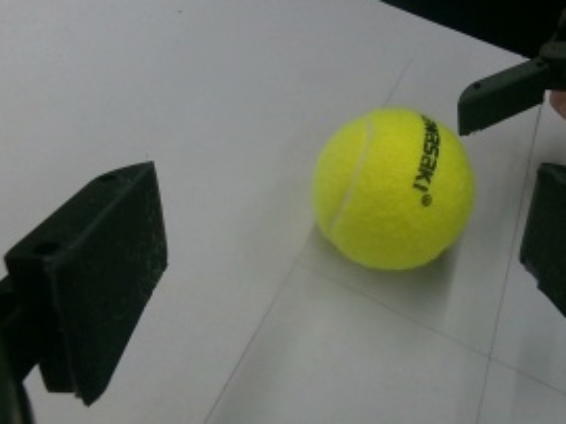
Could you estimate how far the fuzzy yellow-green tennis ball @ x=393, y=180 is from the camera?
Depth: 16.1 centimetres.
Confirm or deny: the fuzzy yellow-green tennis ball @ x=393, y=180 is wider than 3.3 centimetres. (Y/N)
Y
